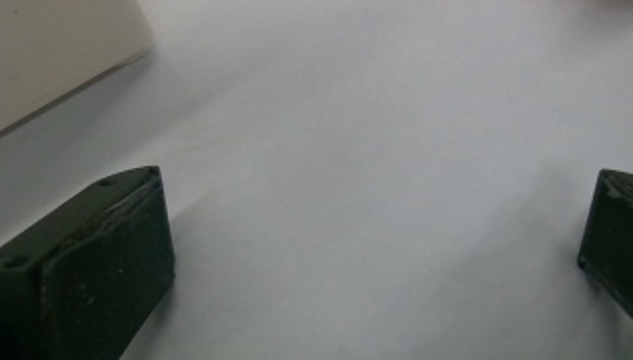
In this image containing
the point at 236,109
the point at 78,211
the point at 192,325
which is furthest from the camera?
the point at 236,109

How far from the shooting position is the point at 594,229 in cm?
7.9

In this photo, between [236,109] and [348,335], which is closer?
[348,335]

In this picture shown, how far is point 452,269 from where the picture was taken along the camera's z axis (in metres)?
0.095

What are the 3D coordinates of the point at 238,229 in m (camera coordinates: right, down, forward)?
(-0.018, 0.011, 0.101)

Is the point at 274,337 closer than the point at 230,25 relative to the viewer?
Yes

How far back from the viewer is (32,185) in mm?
108

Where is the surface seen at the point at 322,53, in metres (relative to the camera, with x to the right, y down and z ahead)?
(0.002, -0.035, 0.123)

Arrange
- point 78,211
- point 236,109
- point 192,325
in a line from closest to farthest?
point 78,211, point 192,325, point 236,109

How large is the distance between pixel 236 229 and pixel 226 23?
6.3cm

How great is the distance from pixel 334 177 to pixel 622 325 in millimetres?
72

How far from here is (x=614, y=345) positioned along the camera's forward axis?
86 mm

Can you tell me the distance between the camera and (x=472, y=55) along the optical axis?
121 millimetres

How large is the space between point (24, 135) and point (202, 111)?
0.044m

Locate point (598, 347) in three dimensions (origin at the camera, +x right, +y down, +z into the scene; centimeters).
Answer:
(6.0, 3.5, 8.6)

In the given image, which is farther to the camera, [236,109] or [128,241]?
[236,109]

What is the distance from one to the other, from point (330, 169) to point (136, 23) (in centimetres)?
6.3

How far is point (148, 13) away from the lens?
0.429 feet

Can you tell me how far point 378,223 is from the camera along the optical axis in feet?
0.329

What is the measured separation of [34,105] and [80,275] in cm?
6.7

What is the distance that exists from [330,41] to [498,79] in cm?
4.8

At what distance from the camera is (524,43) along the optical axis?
122mm

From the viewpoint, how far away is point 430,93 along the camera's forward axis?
0.379 feet
